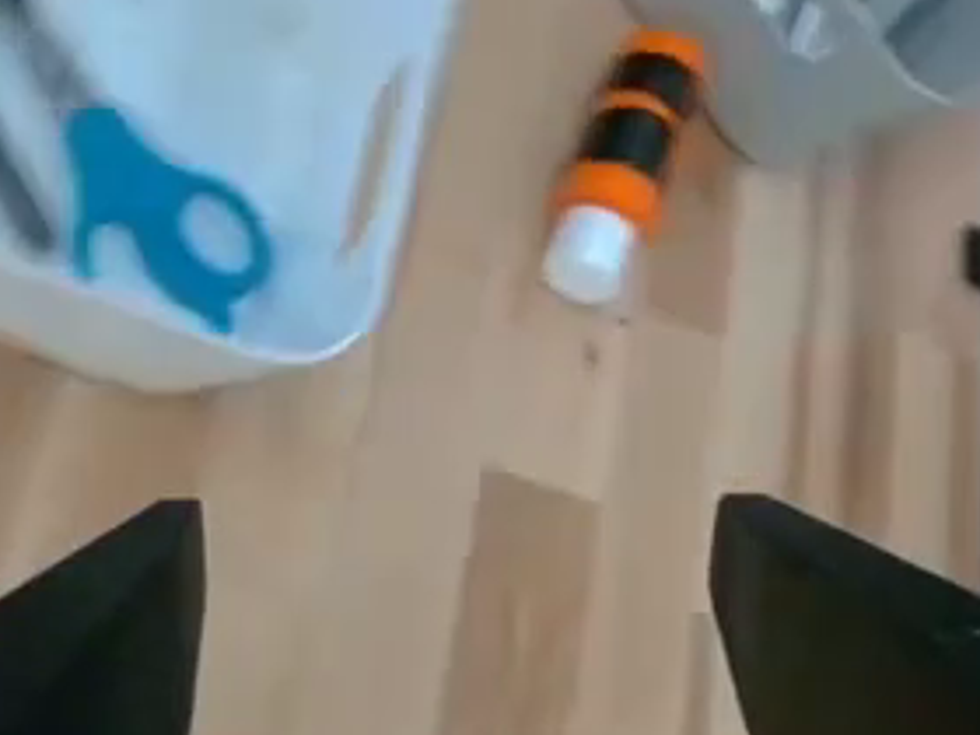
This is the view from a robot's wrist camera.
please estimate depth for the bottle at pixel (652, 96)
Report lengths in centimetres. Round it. 39 cm
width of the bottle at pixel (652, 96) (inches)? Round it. 1 in
